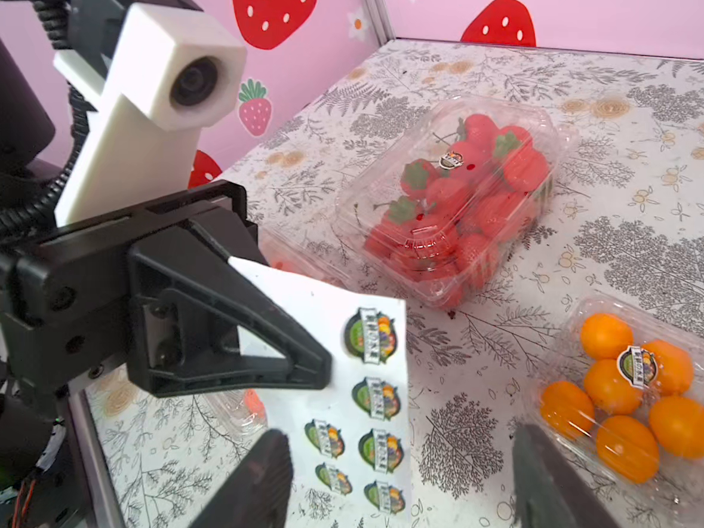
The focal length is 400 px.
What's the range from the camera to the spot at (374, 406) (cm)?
Roughly 15.9 centimetres.
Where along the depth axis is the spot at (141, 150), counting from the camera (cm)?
Roughly 15.8 centimetres.
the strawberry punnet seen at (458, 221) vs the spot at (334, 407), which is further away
The strawberry punnet seen at (458, 221).
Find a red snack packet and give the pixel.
Not found.
